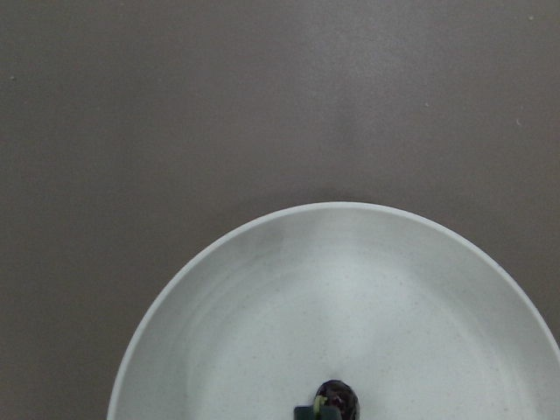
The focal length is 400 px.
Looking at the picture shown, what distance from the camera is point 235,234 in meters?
0.180

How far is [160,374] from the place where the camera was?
178 mm

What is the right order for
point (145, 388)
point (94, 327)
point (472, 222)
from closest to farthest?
point (145, 388)
point (94, 327)
point (472, 222)

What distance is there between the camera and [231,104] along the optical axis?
0.725ft

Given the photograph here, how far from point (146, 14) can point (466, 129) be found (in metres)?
0.191

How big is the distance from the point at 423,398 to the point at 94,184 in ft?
0.641

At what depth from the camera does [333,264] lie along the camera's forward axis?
7.89 inches

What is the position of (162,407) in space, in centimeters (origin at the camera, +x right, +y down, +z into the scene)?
(-5.3, 8.8, 17.9)

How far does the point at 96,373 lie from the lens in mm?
192

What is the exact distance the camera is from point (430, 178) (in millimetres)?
219

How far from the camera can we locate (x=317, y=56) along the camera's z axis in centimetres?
22.9

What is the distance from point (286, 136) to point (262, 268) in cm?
7.3

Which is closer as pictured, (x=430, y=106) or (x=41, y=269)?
(x=41, y=269)

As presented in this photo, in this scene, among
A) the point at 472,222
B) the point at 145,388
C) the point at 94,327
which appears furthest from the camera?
the point at 472,222

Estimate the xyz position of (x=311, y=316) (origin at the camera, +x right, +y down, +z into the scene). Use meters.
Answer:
(0.015, 0.053, 0.198)

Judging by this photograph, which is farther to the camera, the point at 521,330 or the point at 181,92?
the point at 181,92

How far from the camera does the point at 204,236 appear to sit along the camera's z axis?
0.207m

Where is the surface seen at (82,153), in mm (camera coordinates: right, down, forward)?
(-104, -29, 211)

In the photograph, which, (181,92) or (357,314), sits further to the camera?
(181,92)

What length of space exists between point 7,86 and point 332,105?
0.176m

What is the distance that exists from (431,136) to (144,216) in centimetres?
16.0

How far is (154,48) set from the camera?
0.225 meters

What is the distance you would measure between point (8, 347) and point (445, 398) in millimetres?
211
